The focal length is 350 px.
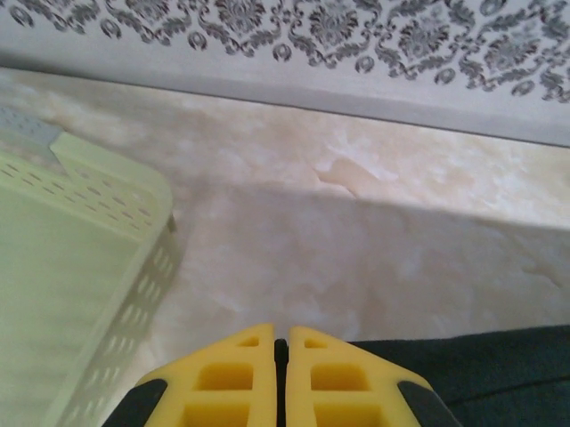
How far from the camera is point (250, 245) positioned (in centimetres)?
23.3

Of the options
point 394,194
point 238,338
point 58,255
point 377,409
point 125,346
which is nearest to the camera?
point 377,409

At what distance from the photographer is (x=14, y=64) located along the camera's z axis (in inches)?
10.76

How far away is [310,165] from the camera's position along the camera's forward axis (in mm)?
261

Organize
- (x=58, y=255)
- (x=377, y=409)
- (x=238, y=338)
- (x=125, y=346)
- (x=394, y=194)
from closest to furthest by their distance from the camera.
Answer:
(x=377, y=409) < (x=238, y=338) < (x=125, y=346) < (x=58, y=255) < (x=394, y=194)

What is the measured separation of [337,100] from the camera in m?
0.28

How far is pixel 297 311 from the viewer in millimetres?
219

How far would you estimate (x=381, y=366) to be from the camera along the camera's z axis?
0.07 meters

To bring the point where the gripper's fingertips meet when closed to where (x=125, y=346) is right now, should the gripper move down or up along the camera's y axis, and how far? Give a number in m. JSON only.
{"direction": "down", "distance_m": 0.032}

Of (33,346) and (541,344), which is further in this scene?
(541,344)

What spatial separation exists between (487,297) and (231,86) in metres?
0.24

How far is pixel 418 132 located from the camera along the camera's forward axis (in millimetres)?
282

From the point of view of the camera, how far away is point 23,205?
0.741 feet

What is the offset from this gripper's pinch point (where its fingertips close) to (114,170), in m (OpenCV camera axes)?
(-0.073, -0.055, 0.060)

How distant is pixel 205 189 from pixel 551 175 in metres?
0.27

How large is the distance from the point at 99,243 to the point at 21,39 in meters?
0.17

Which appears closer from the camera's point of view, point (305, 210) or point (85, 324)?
point (85, 324)

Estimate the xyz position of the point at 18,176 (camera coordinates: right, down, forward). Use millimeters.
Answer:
(-157, -24, 209)

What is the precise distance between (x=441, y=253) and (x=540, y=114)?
0.480 ft

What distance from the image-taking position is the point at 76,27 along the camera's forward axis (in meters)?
0.24

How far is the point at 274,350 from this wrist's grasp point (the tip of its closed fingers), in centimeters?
1.9

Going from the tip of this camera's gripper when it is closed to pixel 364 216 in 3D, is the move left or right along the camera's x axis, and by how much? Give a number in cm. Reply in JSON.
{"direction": "right", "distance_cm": 6.0}

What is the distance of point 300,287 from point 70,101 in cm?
22.1

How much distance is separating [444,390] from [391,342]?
47 mm

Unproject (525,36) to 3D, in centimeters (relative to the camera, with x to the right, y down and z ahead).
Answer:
(15.5, -11.3, 21.8)

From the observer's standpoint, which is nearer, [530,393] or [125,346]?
[125,346]

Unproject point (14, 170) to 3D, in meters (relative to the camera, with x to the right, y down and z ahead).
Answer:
(-0.153, -0.027, 0.201)
